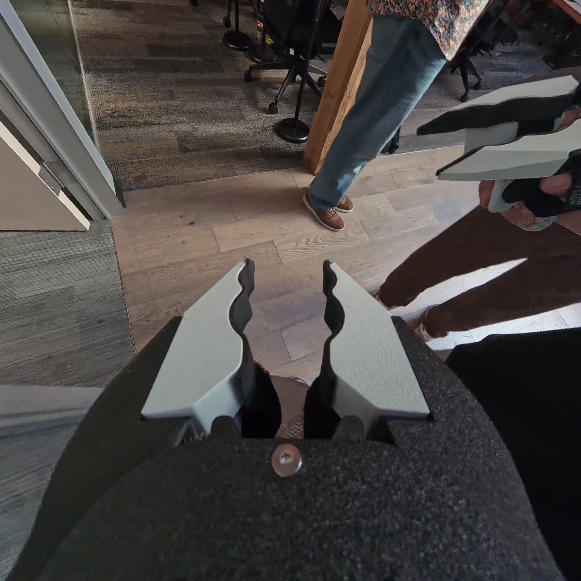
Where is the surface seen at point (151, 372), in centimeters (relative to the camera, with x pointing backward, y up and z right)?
(-7.2, -2.4, -4.1)

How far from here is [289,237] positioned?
4.709 ft

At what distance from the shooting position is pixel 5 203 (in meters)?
1.007

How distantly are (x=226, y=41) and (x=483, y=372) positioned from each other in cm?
288.8

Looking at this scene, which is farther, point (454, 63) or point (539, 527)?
point (454, 63)

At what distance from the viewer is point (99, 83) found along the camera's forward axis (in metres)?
1.622

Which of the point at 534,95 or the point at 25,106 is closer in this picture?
the point at 534,95

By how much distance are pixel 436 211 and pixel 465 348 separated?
1.777m

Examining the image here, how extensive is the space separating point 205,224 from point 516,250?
131.2 cm

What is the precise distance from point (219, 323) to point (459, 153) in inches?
108.07

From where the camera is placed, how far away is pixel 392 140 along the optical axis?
1.824m

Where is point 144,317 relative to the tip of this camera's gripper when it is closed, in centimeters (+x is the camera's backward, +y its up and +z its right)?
(-96.9, -14.0, -67.2)

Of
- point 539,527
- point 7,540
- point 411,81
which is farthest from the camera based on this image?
point 7,540

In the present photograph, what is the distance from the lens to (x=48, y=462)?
88.6 cm

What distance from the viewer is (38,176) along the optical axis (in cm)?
91.7

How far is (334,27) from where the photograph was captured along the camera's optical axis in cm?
162.7

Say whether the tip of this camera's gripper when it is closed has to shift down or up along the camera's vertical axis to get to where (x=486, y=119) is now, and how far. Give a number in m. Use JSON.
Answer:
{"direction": "up", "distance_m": 0.116}

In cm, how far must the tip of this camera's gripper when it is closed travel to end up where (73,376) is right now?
127.5

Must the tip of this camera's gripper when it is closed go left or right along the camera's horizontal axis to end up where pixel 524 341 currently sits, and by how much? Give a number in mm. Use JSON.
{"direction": "right", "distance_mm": 248}

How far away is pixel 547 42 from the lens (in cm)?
355.0

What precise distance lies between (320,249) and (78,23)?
249.9 cm

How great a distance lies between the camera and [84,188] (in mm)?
1083

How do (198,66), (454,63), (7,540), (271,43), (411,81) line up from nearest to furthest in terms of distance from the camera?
1. (411,81)
2. (7,540)
3. (198,66)
4. (271,43)
5. (454,63)

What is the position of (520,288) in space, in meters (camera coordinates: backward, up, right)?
(-0.737, 0.006, 0.696)

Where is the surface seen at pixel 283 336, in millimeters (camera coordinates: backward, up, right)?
(-1208, -230, -34)

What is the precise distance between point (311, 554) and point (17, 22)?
4.425ft

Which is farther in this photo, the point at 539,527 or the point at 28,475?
the point at 28,475
